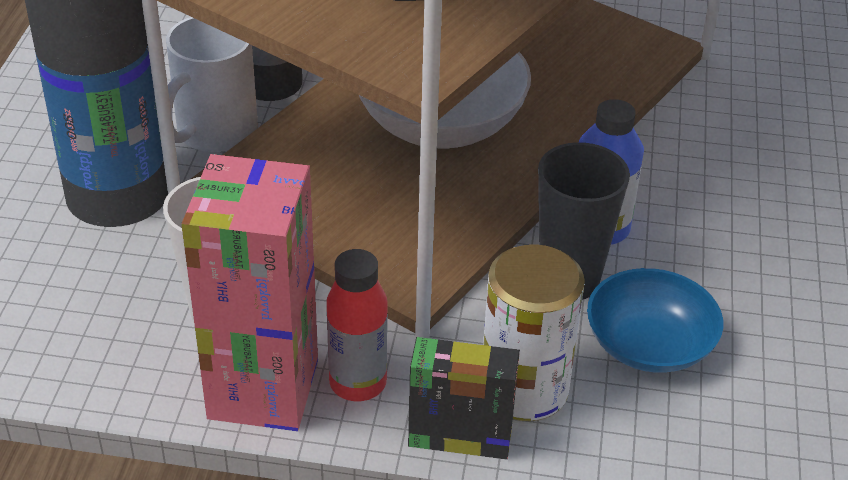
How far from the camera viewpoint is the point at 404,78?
3.107 ft

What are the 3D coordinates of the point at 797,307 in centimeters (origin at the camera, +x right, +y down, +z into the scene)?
(29.8, 5.4, 110.4)

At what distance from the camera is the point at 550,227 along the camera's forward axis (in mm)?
1054

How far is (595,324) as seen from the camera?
1.059 metres

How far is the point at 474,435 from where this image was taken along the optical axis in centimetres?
97.2

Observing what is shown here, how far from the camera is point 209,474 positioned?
1.762m

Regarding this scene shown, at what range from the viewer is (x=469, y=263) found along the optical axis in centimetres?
111.2

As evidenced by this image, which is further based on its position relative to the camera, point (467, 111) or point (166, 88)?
point (467, 111)

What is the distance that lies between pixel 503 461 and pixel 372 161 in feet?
1.083

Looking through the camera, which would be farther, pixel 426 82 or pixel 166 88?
pixel 166 88

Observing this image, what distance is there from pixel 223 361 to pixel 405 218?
24.9cm

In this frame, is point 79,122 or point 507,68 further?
point 507,68

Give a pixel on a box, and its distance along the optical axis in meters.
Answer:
(253, 289), 0.905 meters

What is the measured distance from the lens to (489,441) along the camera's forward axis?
97.4 cm

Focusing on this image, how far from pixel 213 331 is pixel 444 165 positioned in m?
0.332

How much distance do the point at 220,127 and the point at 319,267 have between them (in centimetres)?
18.7

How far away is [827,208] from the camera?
119.2 centimetres

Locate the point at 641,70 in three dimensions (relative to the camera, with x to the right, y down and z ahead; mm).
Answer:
(206, -160, 1310)
